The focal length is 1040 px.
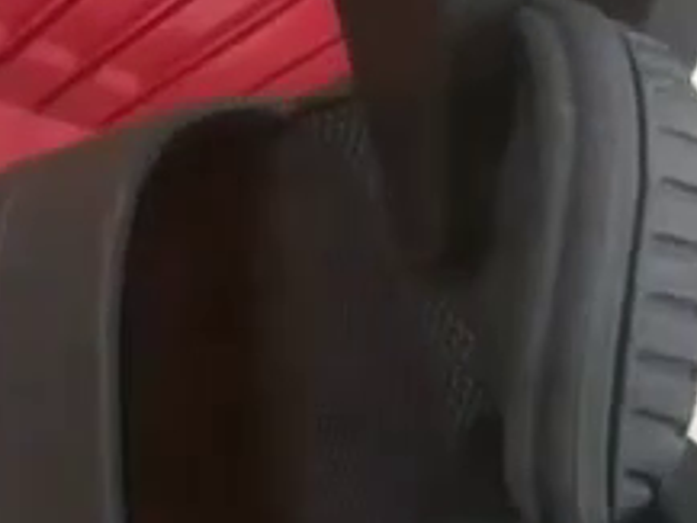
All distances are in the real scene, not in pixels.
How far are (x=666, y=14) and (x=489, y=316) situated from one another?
0.120 feet

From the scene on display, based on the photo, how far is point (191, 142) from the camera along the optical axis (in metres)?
0.139

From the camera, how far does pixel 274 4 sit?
0.420 m

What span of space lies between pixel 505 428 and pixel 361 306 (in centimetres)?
3.8

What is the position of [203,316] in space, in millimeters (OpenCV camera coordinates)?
(-19, 7, 144)

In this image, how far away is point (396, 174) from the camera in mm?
108

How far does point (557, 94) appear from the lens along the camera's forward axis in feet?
0.306

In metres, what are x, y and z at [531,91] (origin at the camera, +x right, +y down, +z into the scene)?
(0.017, -0.016, 0.095)

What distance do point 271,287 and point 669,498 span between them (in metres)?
0.071

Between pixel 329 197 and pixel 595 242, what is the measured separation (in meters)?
0.050

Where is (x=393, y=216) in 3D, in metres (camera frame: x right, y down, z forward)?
(0.005, -0.005, 0.111)

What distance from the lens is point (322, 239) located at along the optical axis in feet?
0.432

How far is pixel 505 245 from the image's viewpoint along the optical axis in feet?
0.316

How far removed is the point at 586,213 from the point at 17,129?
47.2cm

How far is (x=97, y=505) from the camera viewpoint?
125 mm

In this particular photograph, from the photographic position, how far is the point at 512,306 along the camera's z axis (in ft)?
0.300

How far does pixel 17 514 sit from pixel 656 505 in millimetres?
84

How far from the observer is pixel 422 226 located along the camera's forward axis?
0.351 feet
